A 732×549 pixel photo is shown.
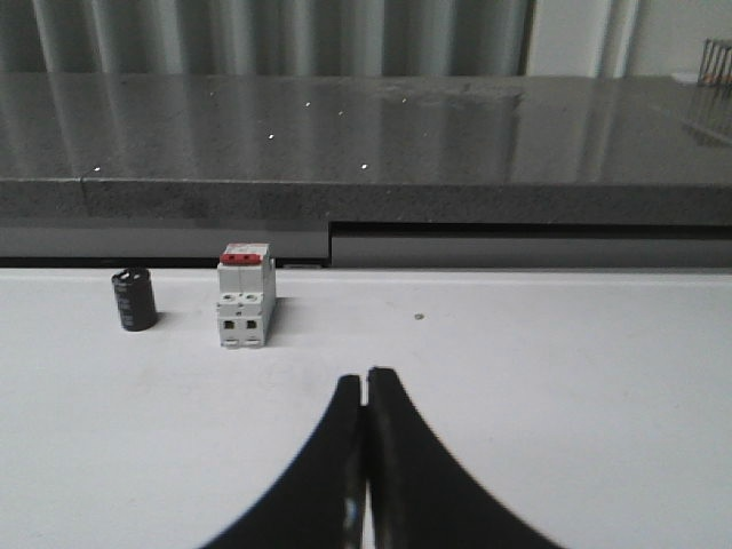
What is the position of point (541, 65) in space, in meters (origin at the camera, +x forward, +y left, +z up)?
(0.993, -0.314, 0.342)

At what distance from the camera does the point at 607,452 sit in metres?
0.362

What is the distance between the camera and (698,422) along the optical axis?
0.386m

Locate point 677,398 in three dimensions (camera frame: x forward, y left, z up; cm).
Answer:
(40.7, -22.6, -9.8)

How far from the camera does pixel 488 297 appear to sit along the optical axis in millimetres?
529

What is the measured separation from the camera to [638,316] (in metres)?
0.504

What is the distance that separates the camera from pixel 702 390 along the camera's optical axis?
41.5 cm

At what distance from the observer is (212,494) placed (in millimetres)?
332

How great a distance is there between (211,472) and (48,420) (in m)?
0.128

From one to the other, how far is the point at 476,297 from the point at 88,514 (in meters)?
0.352

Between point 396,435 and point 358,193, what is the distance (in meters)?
0.452

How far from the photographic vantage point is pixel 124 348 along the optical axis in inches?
18.04

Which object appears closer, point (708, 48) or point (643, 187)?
point (643, 187)

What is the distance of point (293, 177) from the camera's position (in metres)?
0.535

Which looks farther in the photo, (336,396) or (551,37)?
(551,37)

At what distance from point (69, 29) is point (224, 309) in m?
0.790

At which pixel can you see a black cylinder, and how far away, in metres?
[136, 300], 0.468 metres

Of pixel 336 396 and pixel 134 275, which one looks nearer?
pixel 336 396
